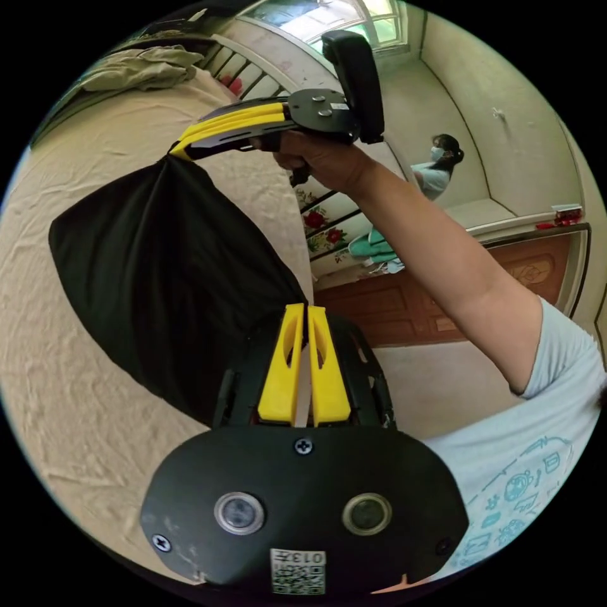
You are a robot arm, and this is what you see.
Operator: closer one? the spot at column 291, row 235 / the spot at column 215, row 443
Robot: The spot at column 215, row 443
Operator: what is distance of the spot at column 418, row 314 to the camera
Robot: 45.0 inches
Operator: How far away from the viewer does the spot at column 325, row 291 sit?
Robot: 52.7 inches
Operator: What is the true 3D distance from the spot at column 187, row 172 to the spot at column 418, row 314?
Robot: 55.0 inches
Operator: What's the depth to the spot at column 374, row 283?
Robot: 44.4 inches
